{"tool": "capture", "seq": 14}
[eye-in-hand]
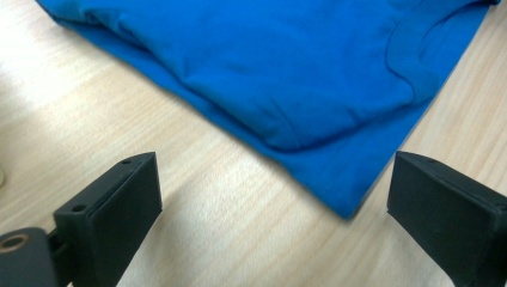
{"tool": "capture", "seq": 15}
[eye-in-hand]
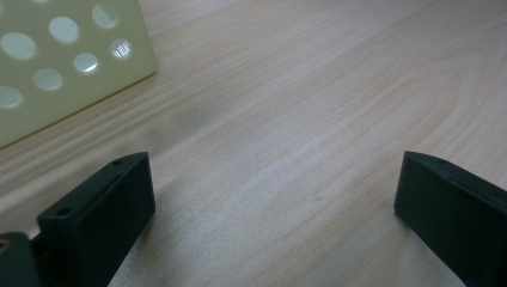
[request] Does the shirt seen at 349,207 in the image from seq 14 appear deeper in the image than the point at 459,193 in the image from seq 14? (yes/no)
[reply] yes
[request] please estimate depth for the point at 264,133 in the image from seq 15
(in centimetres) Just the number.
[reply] 11.6
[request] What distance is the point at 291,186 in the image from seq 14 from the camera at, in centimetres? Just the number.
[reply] 10.9
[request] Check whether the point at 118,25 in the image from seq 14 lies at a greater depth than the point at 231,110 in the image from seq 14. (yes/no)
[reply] yes
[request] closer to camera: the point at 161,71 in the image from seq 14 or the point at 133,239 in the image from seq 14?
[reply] point at 133,239 in the image from seq 14
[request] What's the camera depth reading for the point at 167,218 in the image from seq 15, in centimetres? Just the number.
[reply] 9.5
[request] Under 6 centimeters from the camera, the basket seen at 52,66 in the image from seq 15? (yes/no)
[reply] no
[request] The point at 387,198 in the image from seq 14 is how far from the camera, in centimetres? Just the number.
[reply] 10.7
